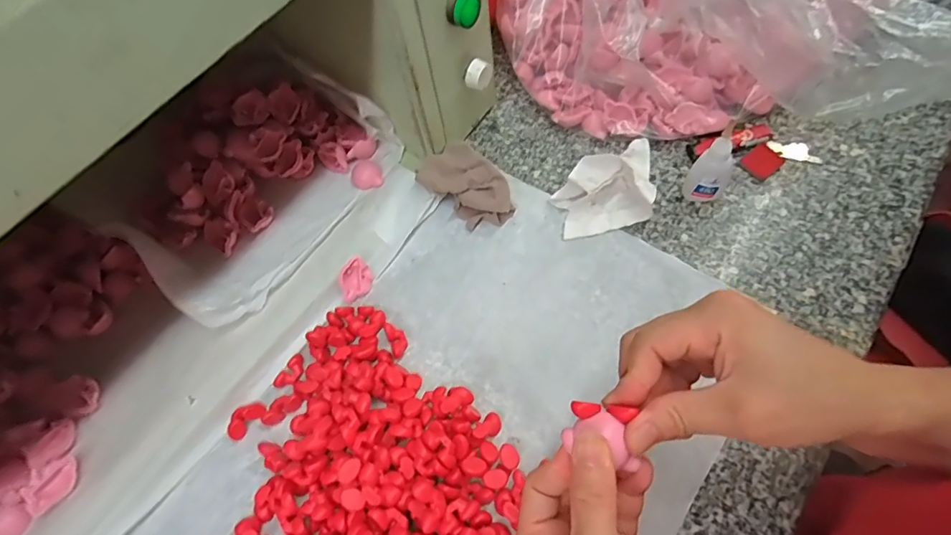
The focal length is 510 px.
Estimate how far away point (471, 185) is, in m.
0.444
